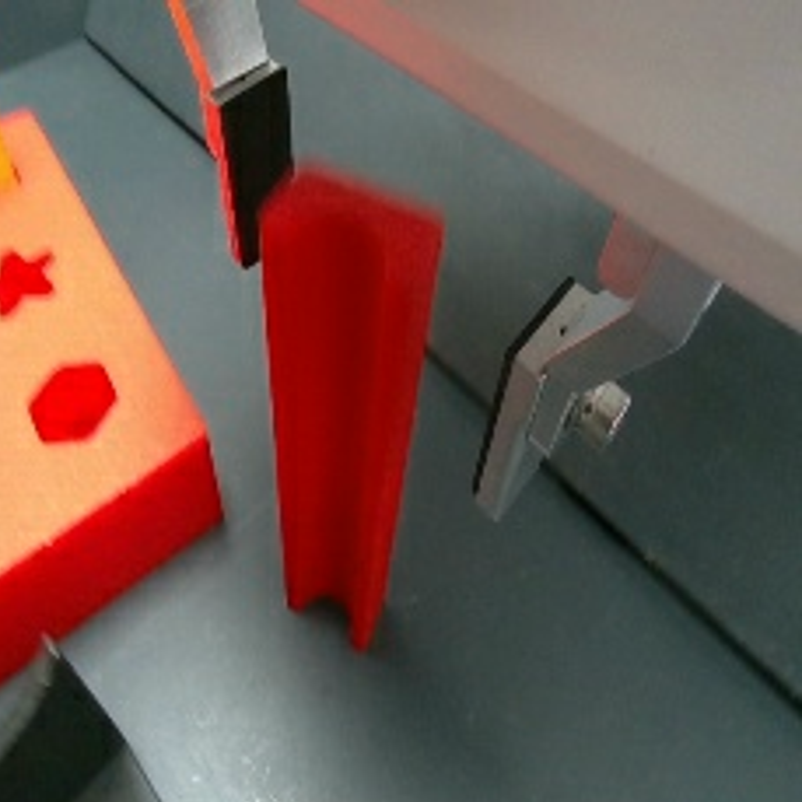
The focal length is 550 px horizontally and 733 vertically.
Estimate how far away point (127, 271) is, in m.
0.342
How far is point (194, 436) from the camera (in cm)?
22.2
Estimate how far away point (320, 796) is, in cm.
20.9
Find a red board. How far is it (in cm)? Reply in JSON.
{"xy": [348, 267], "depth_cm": 13.6}
